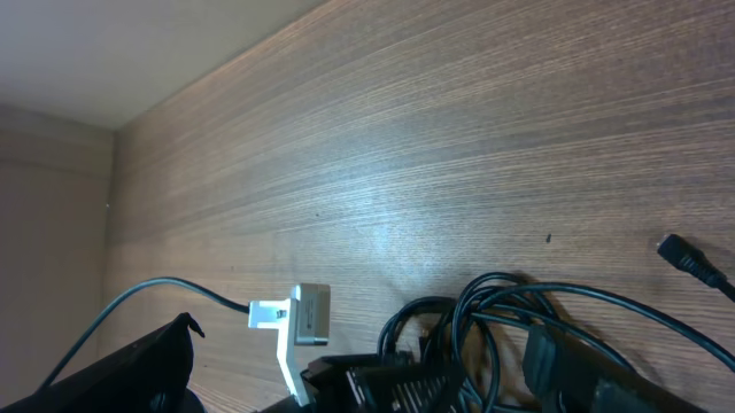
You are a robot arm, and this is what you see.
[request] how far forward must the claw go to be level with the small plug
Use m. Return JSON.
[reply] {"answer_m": 0.119}
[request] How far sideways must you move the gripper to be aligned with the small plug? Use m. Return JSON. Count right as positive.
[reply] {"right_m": 0.194}
